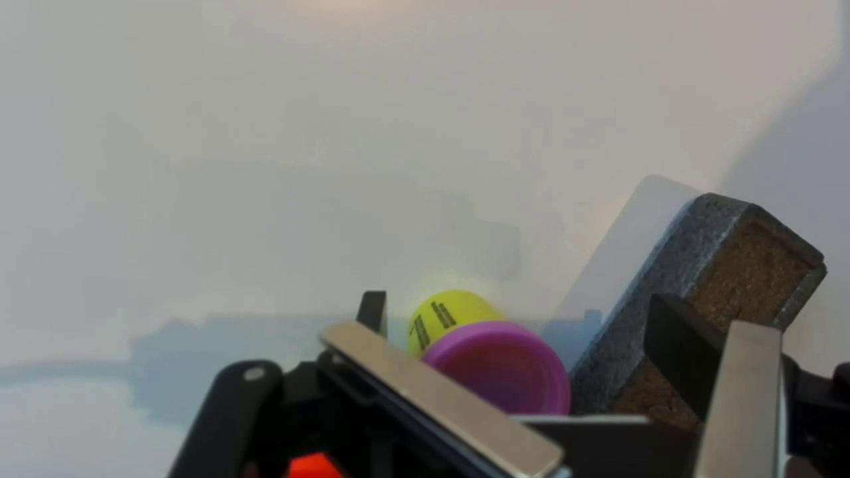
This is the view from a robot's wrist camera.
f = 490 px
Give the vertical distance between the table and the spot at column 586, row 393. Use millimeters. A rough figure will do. ~15 mm.
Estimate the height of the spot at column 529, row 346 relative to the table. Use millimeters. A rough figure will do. ~45 mm.
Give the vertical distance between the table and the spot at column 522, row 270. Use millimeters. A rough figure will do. ~0 mm.
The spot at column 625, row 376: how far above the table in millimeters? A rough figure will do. ~26 mm.
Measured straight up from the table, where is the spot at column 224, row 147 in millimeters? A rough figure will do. ~0 mm.
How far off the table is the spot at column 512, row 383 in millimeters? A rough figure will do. ~43 mm.
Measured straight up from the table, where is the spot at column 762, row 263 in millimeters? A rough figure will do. ~27 mm.
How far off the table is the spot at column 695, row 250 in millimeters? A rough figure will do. ~19 mm.
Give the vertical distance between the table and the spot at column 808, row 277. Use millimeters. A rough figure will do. ~27 mm.
